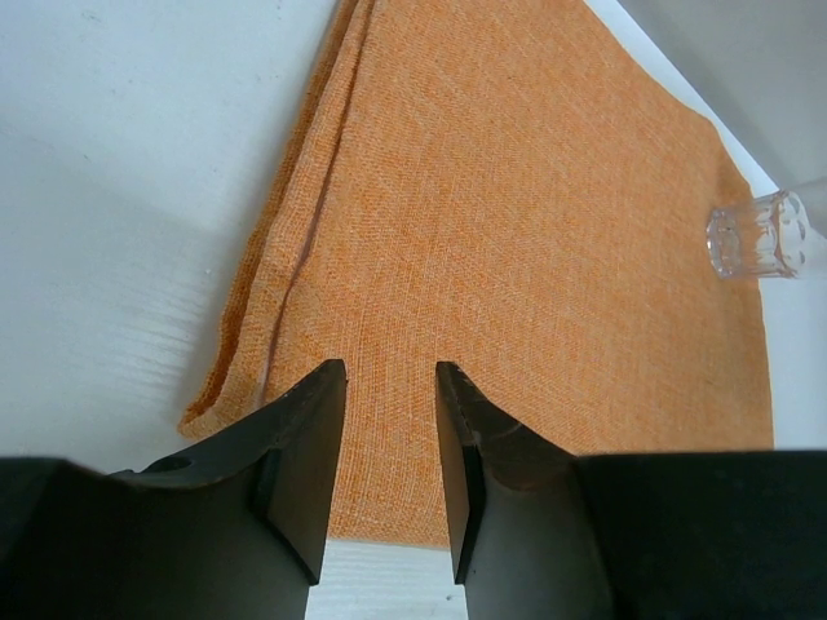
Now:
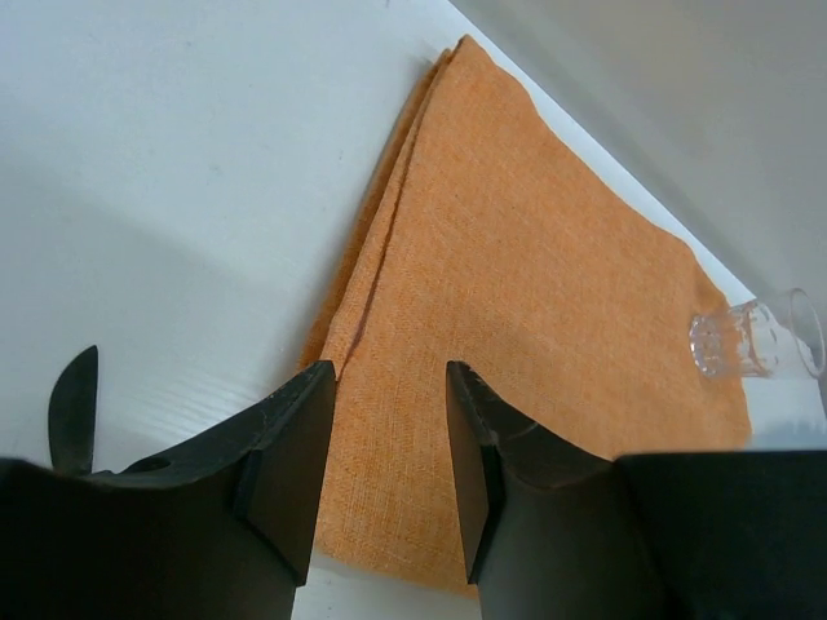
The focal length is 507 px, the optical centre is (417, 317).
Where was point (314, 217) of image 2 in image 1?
[245, 91]
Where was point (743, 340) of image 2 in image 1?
[766, 236]
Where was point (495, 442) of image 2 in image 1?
on the gripper
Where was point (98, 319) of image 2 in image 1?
out of view
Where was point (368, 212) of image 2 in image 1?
[319, 83]
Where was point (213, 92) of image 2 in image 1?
out of view
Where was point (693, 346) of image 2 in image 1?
[710, 244]
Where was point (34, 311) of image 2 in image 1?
out of view
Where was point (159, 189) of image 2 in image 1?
[0, 45]
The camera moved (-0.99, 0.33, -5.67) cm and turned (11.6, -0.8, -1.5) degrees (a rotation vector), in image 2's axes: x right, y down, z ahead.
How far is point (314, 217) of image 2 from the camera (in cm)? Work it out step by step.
Same point in image 1: (245, 91)
Lens distortion: small
Without the rotation = (245, 91) rotated by (-11.6, 0.8, 1.5) degrees = (268, 202)
Disparity in x = 268 - 314 = -46 px
Pixels from centre = 268 - 417 = -149 px
Depth = (focal length * move right - pixels from centre * move ahead) / disparity = (507 * (-0.99) - (-149) * (-5.67)) / (-46) = (-501.93 - 844.83) / (-46) = -1346.76 / (-46) = 29.3 cm
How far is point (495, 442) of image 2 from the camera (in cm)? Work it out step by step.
Same point in image 1: it moves with the camera, so can't triangulate
Depth by eye ≈ 8.6 cm
